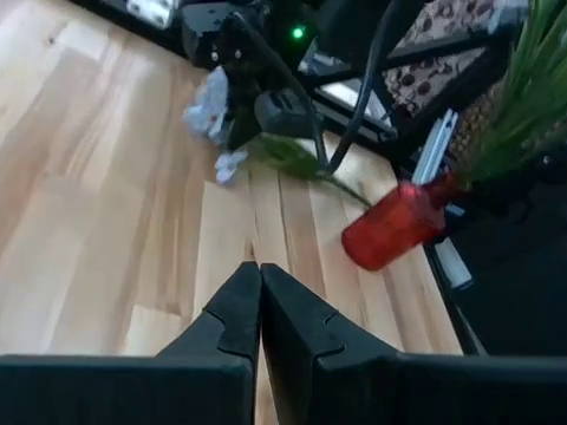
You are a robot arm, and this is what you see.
Along whichever side is longest, how long is the red vase? 12.3 cm.
How wide do my fingers need to spread to hold the red vase? 5.8 cm.
At what distance from the camera does the red vase appear? 36.8 cm.
